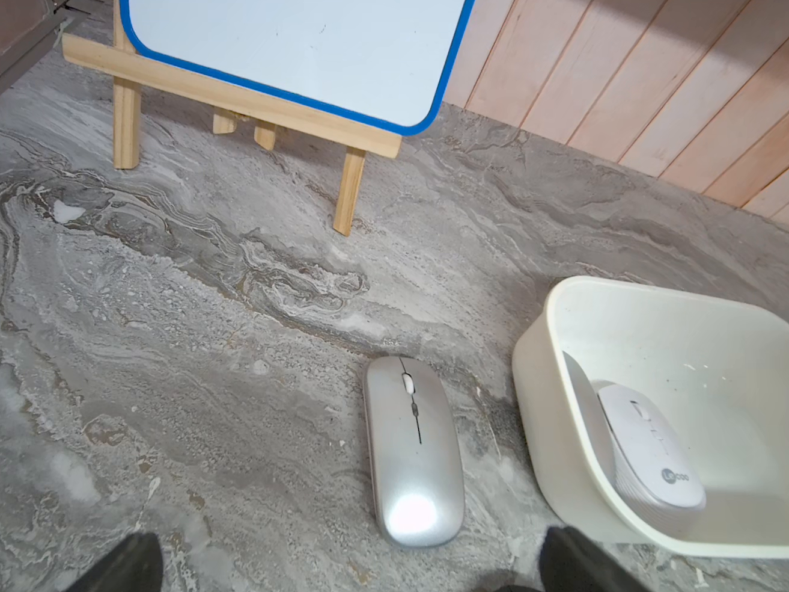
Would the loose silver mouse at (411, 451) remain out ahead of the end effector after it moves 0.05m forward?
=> yes
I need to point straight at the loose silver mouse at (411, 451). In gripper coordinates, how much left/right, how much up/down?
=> right by 3.5cm, down by 8.4cm
